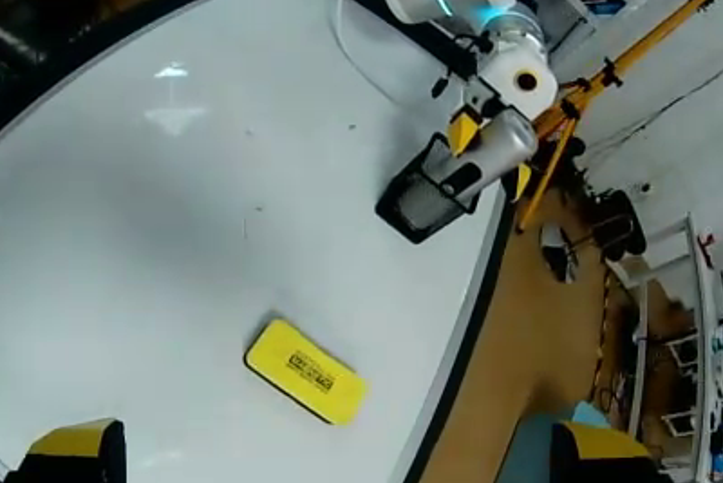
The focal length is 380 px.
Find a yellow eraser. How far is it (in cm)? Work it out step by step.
Location: (282, 355)
Edges: (259, 338), (355, 410)
Size in pixels = √((355 − 259)² + (410 − 338)²) = 120 px
True size ≈ 10.8 cm
Depth = focal length × true size / size in pixels = 380 × 10.8 / 120 = 34.2 cm
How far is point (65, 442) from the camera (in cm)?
6.8
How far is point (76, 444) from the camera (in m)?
0.07
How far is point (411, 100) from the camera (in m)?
0.57
